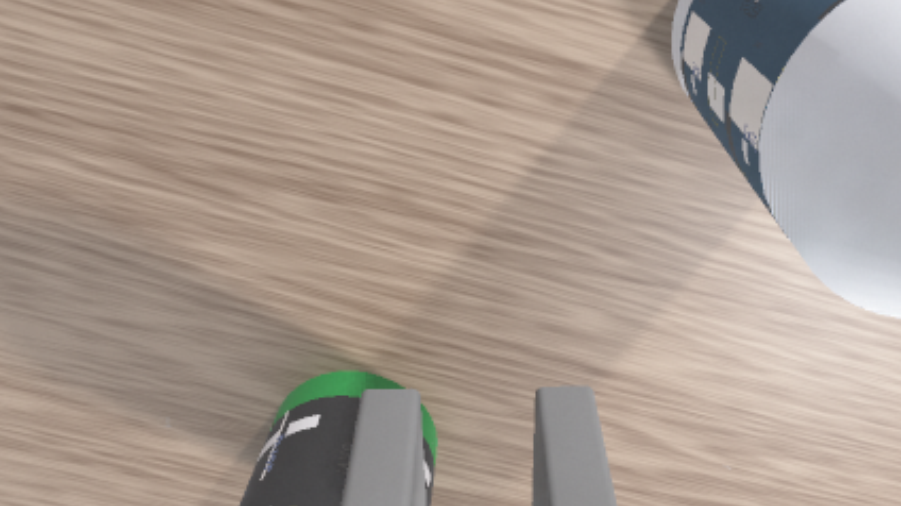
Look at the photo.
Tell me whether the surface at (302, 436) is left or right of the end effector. Left.
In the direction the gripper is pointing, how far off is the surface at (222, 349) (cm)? Roughly 16.1 cm.
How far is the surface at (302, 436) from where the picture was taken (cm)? Roughly 26.0 cm.
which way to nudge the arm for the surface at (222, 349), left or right Left.
